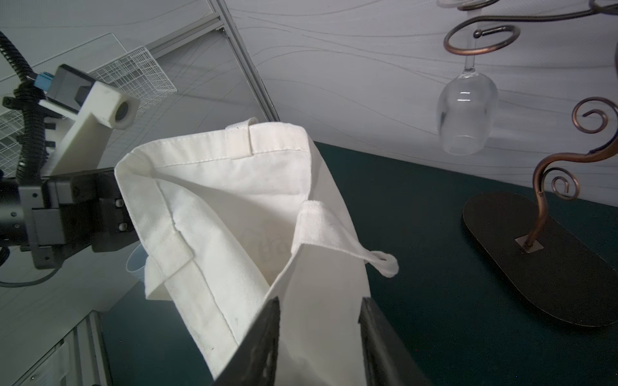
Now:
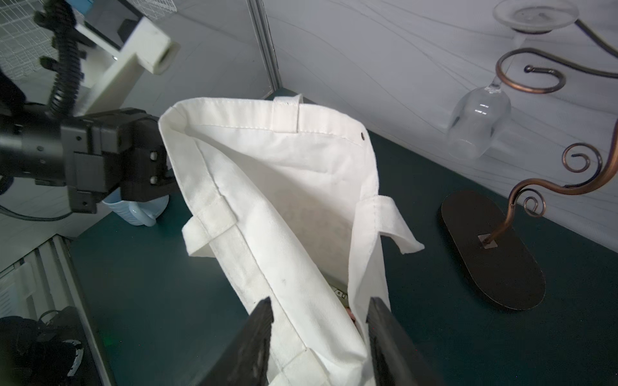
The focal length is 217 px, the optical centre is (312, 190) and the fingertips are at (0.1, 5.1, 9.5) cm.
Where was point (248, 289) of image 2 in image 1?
[205, 332]
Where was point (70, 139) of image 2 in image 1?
[27, 197]
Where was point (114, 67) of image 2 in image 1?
[73, 129]
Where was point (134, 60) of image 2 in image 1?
[92, 120]
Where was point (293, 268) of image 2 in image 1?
[244, 304]
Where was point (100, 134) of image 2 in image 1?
[56, 188]
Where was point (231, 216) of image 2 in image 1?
[186, 251]
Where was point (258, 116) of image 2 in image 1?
[214, 146]
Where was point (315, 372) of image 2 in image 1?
out of view
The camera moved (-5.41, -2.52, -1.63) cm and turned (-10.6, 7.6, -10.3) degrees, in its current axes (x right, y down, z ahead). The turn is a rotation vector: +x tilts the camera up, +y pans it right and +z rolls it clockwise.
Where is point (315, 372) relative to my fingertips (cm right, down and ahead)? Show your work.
Same point in image 1: out of view, so can't triangulate
Estimated depth ≈ 15.3 cm
Right of the camera ≈ 0.2 cm
Down from the camera ≈ 12.1 cm
From the fingertips = (right, down, depth) - fingertips = (0.2, 12.1, 15.3) - (0.1, 5.1, 9.5) = (0.1, 7.0, 5.8) cm
Between the fingers? no
